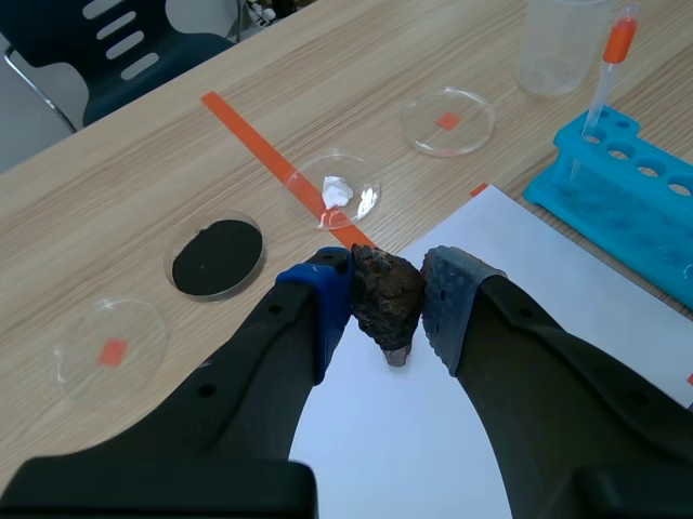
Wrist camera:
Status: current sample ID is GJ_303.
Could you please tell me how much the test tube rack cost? Can't tell from the photo
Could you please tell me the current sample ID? GJ_303
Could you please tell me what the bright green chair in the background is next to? The chair in the background is dark blue, not bright green.
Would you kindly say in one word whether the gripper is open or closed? Closed
Which has the lower depth value, the spot at (90, 114) or the spot at (393, 377)? the spot at (393, 377)
How far off is the spot at pixel (509, 251) from whoever took this picture, in m? 0.337 m
What's the camera's distance to the dark mineral at pixel (382, 313), in m? 0.132 m
What distance is the spot at (264, 320) from the camera at, in m? 0.097 m
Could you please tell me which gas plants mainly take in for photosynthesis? Carbon dioxide
